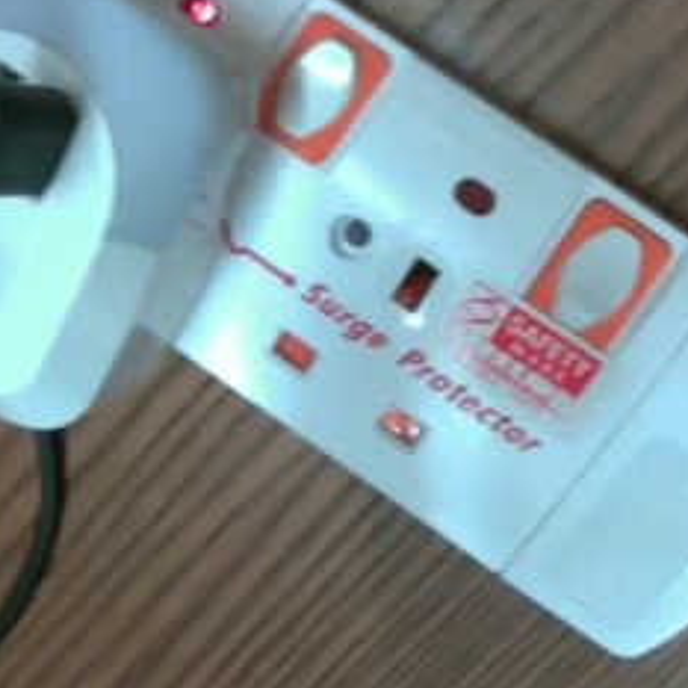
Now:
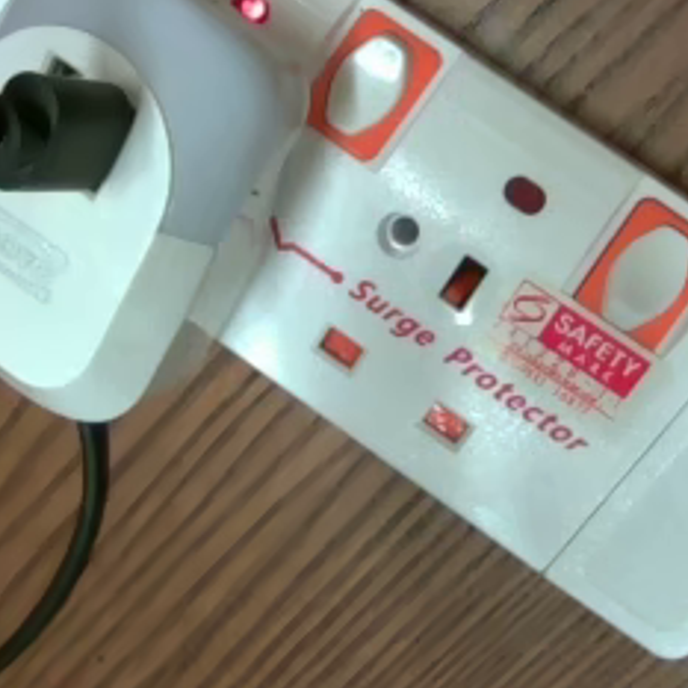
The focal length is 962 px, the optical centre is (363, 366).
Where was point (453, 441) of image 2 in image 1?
[409, 443]
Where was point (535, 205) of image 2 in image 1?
[486, 206]
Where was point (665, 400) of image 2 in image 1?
[617, 399]
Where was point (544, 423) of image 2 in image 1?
[498, 424]
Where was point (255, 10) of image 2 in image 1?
[205, 13]
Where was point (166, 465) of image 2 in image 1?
[125, 472]
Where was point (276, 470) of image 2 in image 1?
[234, 476]
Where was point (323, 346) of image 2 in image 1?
[277, 350]
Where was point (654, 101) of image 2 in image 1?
[604, 102]
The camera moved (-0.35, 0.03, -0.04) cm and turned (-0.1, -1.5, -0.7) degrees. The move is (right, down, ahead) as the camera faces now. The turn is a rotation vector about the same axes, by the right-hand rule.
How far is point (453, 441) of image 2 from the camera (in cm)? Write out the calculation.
Same point in image 1: (409, 443)
Lens distortion: small
With the camera's turn undone = (409, 443) rotated by (0.1, 1.5, 0.7) degrees = (433, 442)
Disparity in x = 433 - 453 = -20 px
Pixels from centre = 433 - 363 = 70 px
Depth = (focal length × move right - pixels from centre × move ahead) / disparity = (962 × (-0.35) - 70 × (-0.04)) / (-20) = (-336.7 - (-2.8)) / (-20) = -333.9 / (-20) = 16.7 cm
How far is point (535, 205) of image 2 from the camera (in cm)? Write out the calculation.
Same point in image 1: (486, 206)
Lens distortion: small
With the camera's turn undone = (486, 206) rotated by (0.1, 1.5, 0.7) degrees = (514, 205)
Disparity in x = 514 - 535 = -21 px
Pixels from centre = 514 - 363 = 151 px
Depth = (focal length × move right - pixels from centre × move ahead) / disparity = (962 × (-0.35) - 151 × (-0.04)) / (-21) = (-336.7 - (-6.04)) / (-21) = -330.66 / (-21) = 15.7 cm
